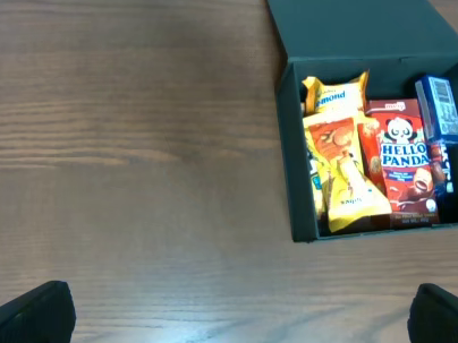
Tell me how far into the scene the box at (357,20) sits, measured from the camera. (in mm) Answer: About 419 millimetres
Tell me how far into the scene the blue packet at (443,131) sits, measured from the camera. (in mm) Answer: About 391 millimetres
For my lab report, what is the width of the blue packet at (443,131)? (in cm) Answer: About 3.7 centimetres
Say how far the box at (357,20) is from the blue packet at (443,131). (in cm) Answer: About 15.7 centimetres
